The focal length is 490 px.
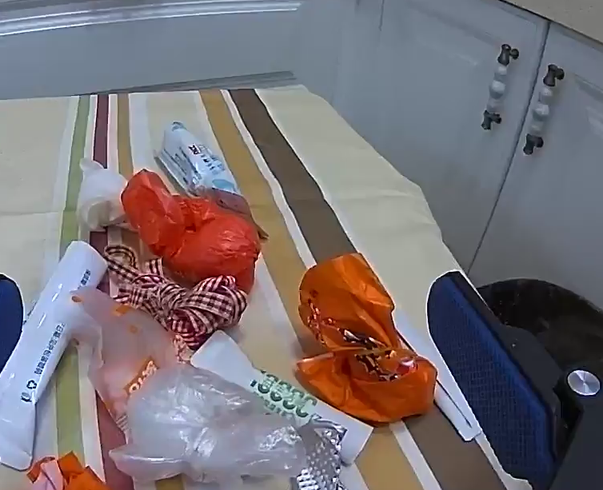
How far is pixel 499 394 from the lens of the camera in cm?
8.5

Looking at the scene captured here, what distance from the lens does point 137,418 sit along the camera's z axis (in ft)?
0.62

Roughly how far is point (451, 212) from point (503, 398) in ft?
2.35

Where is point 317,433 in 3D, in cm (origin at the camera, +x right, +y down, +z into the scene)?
(0.9, 8.0, 19.8)

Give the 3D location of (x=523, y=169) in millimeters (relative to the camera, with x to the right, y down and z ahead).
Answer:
(301, -88, 614)

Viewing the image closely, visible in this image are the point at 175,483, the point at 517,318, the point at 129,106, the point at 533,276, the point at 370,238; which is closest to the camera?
the point at 175,483

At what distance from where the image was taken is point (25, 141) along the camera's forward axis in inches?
15.11

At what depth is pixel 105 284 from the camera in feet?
0.90

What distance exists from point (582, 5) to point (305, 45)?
0.51 m

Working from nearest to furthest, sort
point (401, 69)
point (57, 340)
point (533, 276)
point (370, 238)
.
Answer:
point (57, 340) → point (370, 238) → point (533, 276) → point (401, 69)

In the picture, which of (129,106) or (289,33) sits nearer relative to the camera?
(129,106)

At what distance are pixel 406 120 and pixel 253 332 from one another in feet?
2.05

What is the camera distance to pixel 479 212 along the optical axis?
711mm

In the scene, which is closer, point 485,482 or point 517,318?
point 485,482

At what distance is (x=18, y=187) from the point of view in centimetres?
33.1

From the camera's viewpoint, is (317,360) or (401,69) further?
(401,69)

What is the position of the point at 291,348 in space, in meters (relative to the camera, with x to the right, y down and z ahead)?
(-0.004, 0.056, 0.263)

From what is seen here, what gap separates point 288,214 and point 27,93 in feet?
1.74

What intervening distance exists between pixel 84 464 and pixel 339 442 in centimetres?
11.0

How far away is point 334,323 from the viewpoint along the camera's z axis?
225 millimetres

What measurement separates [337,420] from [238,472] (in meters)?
0.07

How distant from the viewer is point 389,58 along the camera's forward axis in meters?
0.79

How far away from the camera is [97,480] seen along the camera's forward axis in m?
0.17
